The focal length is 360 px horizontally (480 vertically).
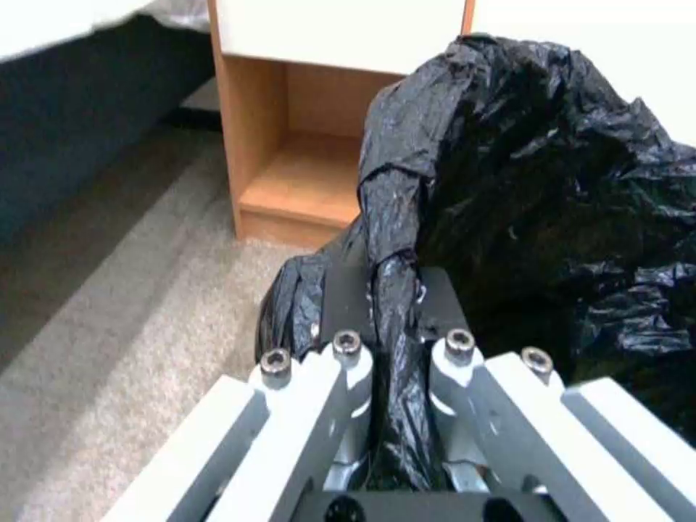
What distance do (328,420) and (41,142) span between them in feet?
1.686

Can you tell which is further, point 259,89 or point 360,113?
point 360,113

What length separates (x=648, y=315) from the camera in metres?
0.183

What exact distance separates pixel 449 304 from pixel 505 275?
10.2 centimetres

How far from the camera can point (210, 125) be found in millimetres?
1071

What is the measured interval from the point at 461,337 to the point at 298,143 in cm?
82.6

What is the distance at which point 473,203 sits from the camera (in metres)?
0.167

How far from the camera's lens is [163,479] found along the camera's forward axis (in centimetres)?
6.4

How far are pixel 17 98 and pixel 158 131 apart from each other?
715 millimetres

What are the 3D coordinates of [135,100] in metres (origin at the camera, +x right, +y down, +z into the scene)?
(-0.338, -0.192, 0.561)

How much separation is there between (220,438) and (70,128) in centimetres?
53.1

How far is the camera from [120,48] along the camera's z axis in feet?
1.698

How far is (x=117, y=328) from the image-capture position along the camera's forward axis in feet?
1.884

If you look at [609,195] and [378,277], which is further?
[609,195]

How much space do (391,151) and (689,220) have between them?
0.530ft

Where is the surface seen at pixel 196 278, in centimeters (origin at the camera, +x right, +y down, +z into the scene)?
(-28.1, 2.5, 65.6)

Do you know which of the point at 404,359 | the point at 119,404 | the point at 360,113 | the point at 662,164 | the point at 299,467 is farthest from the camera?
the point at 360,113

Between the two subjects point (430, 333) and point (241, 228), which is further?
point (241, 228)

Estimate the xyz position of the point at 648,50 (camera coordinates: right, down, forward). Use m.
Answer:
(0.413, -0.215, 0.478)

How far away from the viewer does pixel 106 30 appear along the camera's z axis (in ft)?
1.604

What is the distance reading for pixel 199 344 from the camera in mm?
559

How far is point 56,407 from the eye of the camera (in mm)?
482

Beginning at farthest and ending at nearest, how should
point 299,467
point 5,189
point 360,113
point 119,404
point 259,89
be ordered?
1. point 360,113
2. point 259,89
3. point 119,404
4. point 5,189
5. point 299,467
